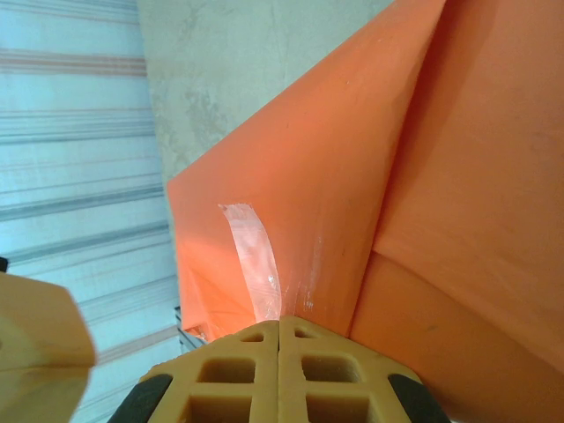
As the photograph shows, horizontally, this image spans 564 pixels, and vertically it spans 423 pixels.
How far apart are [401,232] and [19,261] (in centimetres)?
66.6

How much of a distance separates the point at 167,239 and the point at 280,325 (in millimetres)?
646

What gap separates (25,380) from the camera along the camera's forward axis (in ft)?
0.217

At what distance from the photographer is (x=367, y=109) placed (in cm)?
6.1

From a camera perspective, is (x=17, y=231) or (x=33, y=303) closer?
(x=33, y=303)

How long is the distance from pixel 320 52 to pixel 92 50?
48.1cm

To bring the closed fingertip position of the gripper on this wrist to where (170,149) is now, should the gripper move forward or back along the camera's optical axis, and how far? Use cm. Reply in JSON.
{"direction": "forward", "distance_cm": 47.4}

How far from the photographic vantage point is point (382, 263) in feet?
0.216

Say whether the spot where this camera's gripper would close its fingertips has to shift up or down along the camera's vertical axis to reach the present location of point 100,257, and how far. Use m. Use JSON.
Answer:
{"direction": "down", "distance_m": 0.054}

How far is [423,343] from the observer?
62 millimetres

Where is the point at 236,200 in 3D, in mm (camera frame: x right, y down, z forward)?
(-12, -3, 99)

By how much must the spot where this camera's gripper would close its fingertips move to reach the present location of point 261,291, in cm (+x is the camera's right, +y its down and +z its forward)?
(-0.6, -1.1, 0.4)

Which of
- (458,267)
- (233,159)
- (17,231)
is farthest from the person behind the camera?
(17,231)

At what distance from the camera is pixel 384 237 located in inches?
2.48

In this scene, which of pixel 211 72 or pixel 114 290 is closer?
pixel 211 72

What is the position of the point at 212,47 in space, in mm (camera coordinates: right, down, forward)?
(-77, -186, 396)

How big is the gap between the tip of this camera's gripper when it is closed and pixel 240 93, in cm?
31.9

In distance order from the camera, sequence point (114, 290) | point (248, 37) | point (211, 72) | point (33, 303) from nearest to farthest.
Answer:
point (33, 303), point (248, 37), point (211, 72), point (114, 290)

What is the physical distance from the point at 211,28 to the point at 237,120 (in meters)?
0.112

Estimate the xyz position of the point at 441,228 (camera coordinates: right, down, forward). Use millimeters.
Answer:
(26, 3, 55)

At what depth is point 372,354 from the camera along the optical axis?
71 millimetres

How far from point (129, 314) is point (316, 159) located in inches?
27.64

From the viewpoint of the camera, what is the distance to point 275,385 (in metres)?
0.061

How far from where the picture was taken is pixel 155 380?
0.062m

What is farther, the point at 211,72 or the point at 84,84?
the point at 84,84

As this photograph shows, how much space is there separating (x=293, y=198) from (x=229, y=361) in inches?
1.48

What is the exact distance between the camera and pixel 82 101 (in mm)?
575
